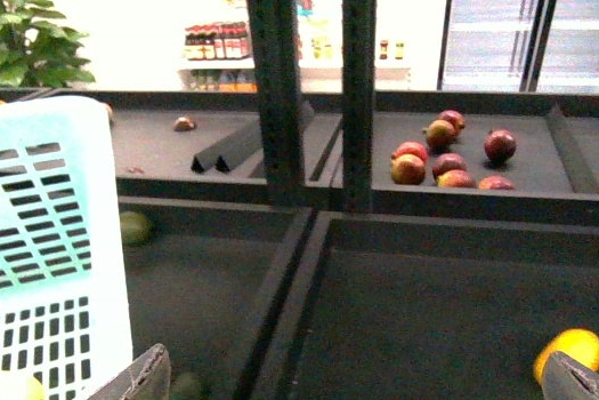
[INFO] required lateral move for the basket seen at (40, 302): left
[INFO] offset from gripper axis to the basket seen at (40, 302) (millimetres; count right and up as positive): (-285, -188)
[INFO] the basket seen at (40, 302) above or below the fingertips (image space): above
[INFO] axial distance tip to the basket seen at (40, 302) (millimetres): 291
